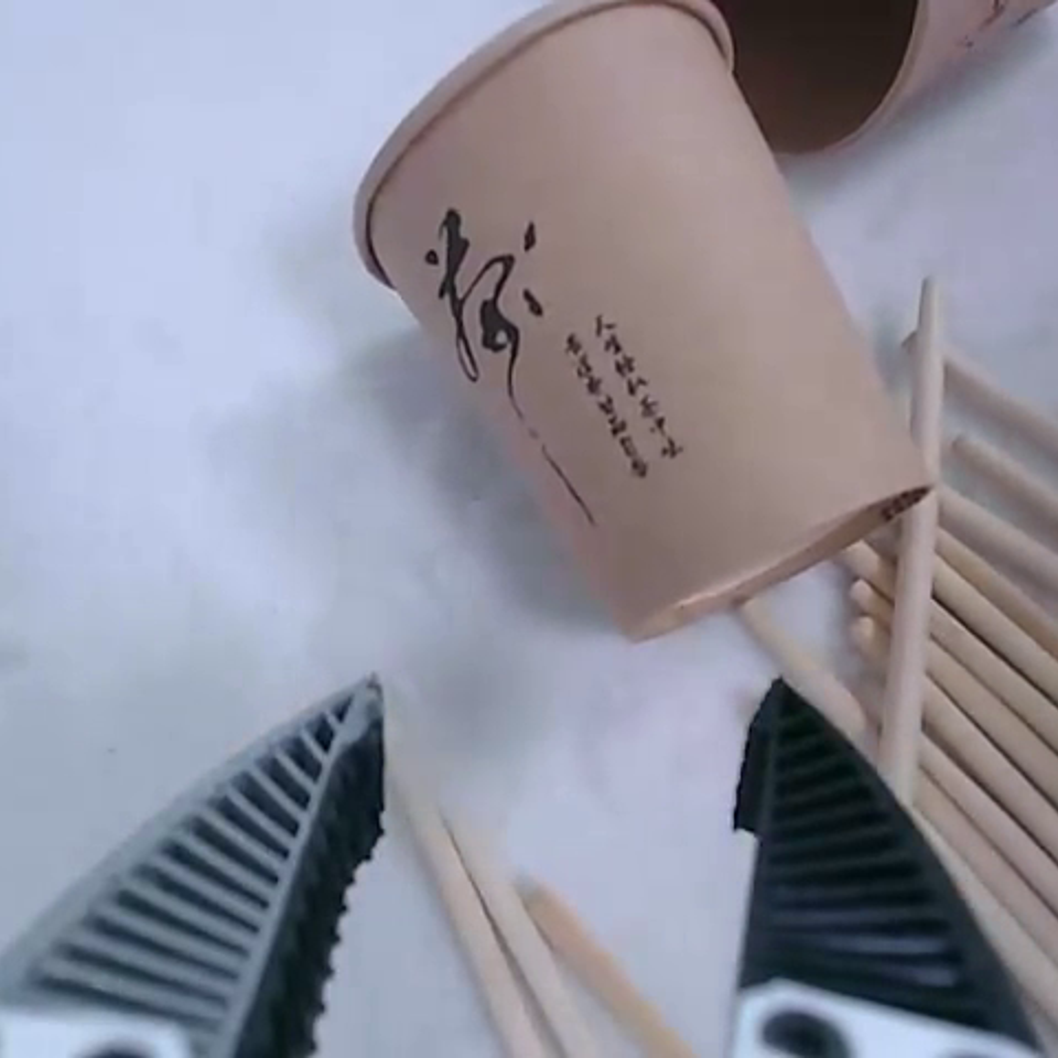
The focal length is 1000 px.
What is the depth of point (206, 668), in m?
0.175
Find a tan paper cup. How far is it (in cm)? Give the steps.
Location: (576, 210)
Edge pixels: (469, 382), (802, 231)
Apparent size = √((802 − 469)² + (382 − 231)²) = 366 px
Actual size ≈ 5.1 cm
Depth = focal length × actual size / apparent size = 1000 × 5.1 / 366 = 13.9 cm
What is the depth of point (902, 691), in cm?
15.7
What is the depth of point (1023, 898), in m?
0.145
